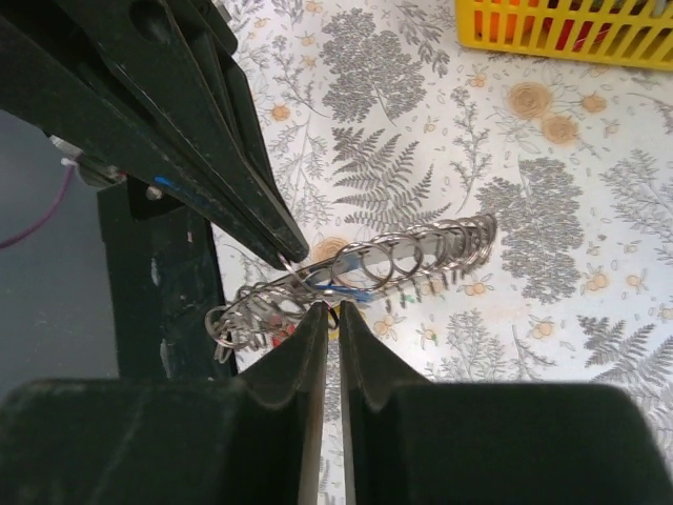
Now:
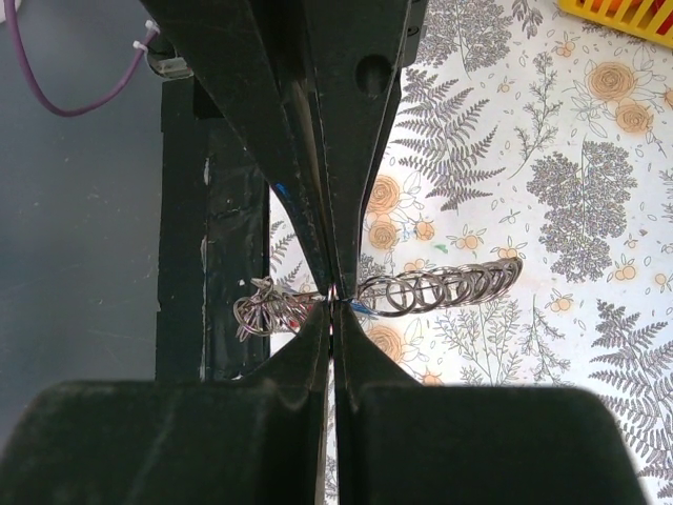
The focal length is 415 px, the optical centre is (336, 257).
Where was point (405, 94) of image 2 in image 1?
[336, 153]
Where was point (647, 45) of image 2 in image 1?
[551, 62]
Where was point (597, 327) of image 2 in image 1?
[586, 345]
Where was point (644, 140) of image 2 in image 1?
[575, 148]
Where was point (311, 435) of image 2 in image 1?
on the gripper
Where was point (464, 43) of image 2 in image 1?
[381, 94]
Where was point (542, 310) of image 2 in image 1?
[524, 340]
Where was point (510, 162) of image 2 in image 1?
[454, 197]
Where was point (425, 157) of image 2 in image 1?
[369, 210]
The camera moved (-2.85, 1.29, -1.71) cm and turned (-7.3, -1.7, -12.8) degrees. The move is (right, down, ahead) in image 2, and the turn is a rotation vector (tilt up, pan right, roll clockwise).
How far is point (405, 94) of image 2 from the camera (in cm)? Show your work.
Match in image 1: (336, 153)
Lens distortion: small
Without the rotation = (336, 153) rotated by (7.3, 1.7, 12.8) degrees = (379, 99)
Shift in x = 379 - 405 = -26 px
Pixels from centre = 379 - 336 = 43 px
Depth = (focal length × move right - pixels from centre × move ahead) / shift = (415 × (-2.85) - 43 × (-1.71)) / (-26) = (-1182.75 - (-73.53)) / (-26) = -1109.22 / (-26) = 42.7 cm
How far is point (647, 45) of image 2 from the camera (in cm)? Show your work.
Match in image 1: (551, 62)
Lens distortion: small
Without the rotation = (551, 62) rotated by (7.3, 1.7, 12.8) degrees = (629, 49)
Shift in x = 629 - 647 = -18 px
Pixels from centre = 629 - 336 = 293 px
Depth = (focal length × move right - pixels from centre × move ahead) / shift = (415 × (-2.85) - 293 × (-1.71)) / (-18) = (-1182.75 - (-501.03)) / (-18) = -681.72 / (-18) = 37.9 cm
